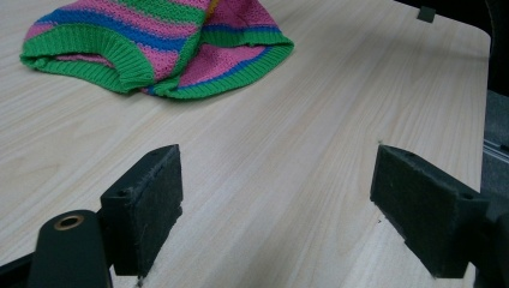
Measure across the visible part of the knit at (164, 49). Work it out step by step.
Real size ≈ 23.3 cm
Edges: (23, 49), (292, 49)
Apparent size = 292 - 23 = 269 px
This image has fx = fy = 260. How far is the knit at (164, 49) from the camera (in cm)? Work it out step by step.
Depth = focal length × real size / apparent size = 260 × 23.3 / 269 = 22.5 cm
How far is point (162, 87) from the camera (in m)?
0.203
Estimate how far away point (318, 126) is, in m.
0.206
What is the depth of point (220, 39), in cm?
25.4
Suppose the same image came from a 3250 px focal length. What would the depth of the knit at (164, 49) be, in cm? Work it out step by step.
Depth = focal length × real size / apparent size = 3250 × 23.3 / 269 = 281.5 cm
